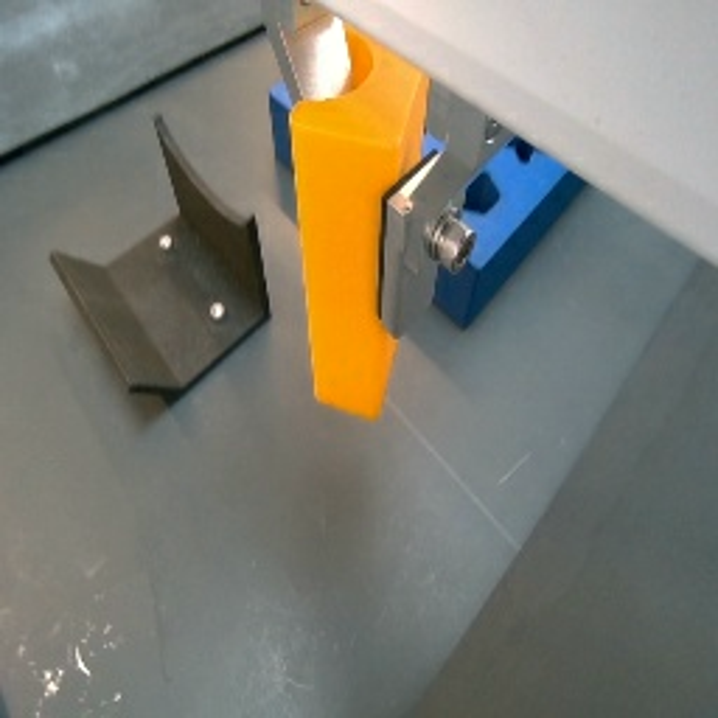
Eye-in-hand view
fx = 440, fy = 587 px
1. Is the spot at (472, 225) nearer than 60 cm to the camera or not? True or false?
True.
2. From this vantage point, how far off is the spot at (79, 663)? Roughly is fine.
23 cm.
3. What is the true 3D distance from the spot at (309, 161) to the spot at (472, 225)? Roughly is fine.
21 cm.
4. What's the depth of the spot at (573, 192) in this frame? Roughly is fine.
38 cm.
5. Guess how far the spot at (309, 161) is from the lens. Roughly is fine.
12 cm.
6. Which is further off, the spot at (351, 301) or the spot at (253, 74)?
The spot at (253, 74).
